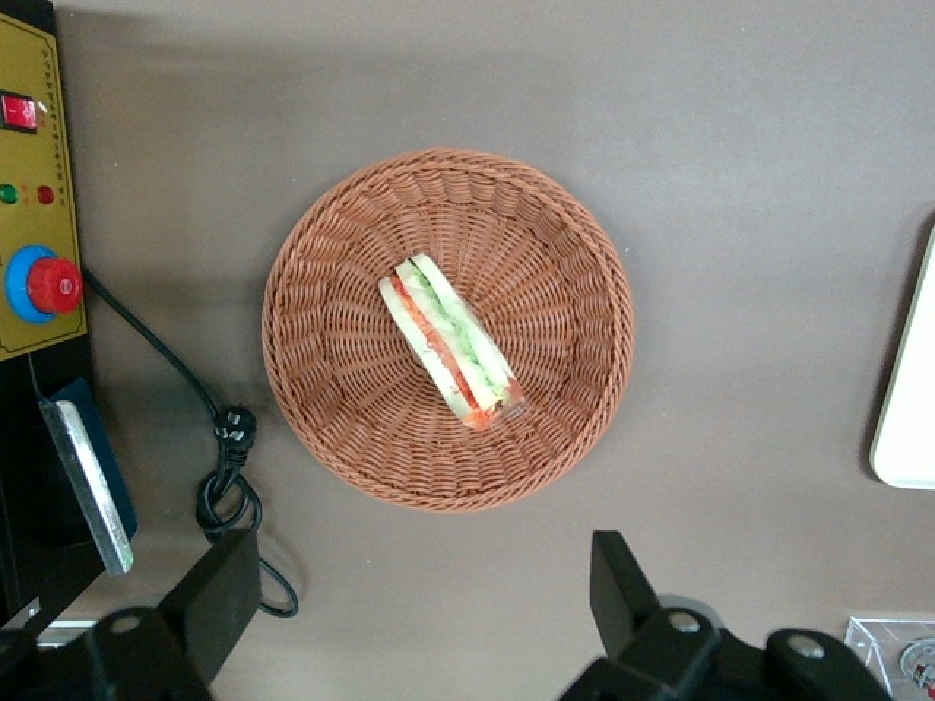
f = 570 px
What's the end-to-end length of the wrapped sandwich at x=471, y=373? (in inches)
about 5.8 inches
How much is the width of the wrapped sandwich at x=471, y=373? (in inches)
about 2.1 inches
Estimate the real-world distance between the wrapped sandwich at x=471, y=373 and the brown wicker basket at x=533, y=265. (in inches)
about 4.5 inches
